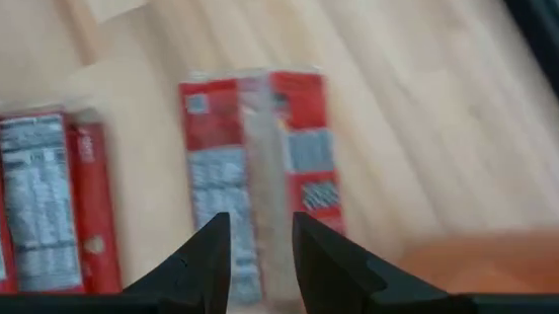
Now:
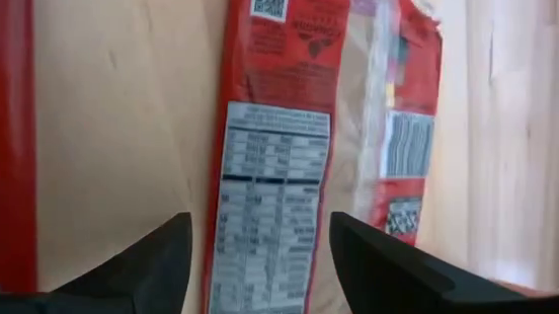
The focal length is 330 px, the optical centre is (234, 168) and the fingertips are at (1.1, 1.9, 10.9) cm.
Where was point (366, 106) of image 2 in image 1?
[263, 138]
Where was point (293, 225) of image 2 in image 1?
[235, 209]
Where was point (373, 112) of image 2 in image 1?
[270, 140]
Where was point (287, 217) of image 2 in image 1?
[231, 205]
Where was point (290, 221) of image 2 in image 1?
[233, 207]
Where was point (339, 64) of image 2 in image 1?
[240, 121]
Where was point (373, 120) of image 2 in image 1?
[271, 144]
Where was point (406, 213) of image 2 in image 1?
[322, 192]
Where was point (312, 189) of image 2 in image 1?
[241, 187]
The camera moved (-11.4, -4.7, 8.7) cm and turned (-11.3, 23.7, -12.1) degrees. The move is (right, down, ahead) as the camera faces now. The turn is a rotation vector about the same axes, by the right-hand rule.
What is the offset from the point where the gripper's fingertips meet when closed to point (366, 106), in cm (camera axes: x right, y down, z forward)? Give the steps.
In image 1: (263, 138)
Lens distortion: small
With the camera's turn undone = (263, 138) rotated by (11.3, -23.7, 12.1) degrees = (135, 59)
Shift in x = 135 − 366 = -231 px
Pixels from centre = 135 − 234 = -99 px
Depth = (focal length × move right − pixels from centre × move ahead) / shift = (330 × (-11.4) − (-99) × 8.7) / (-231) = (-3762 − (-861.3)) / (-231) = -2900.7 / (-231) = 12.6 cm
Right of the camera = (x − centre x) × depth / focal length = (366 − 234) × 12.6 / 330 = 5.0 cm
Down from the camera = (y − centre y) × depth / focal length = (106 − 168) × 12.6 / 330 = -2.4 cm
From the fingertips = (right, down, depth) − fingertips = (5.0, -2.4, 12.6) − (1.1, 1.9, 10.9) = (3.9, -4.3, 1.7) cm
Between the fingers? no
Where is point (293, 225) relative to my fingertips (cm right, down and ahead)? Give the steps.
In image 1: (235, 209)
Lens distortion: small
With the camera's turn undone = (235, 209) rotated by (11.3, -23.7, 12.1) degrees = (89, 128)
Shift in x = 89 − 293 = -204 px
Pixels from centre = 89 − 234 = -145 px
Depth = (focal length × move right − pixels from centre × move ahead) / shift = (330 × (-11.4) − (-145) × 8.7) / (-204) = (-3762 − (-1261.5)) / (-204) = -2500.5 / (-204) = 12.3 cm
Right of the camera = (x − centre x) × depth / focal length = (293 − 234) × 12.3 / 330 = 2.2 cm
Down from the camera = (y − centre y) × depth / focal length = (225 − 168) × 12.3 / 330 = 2.1 cm
From the fingertips = (right, down, depth) − fingertips = (2.2, 2.1, 12.3) − (1.1, 1.9, 10.9) = (1.1, 0.2, 1.4) cm
Between the fingers? maybe
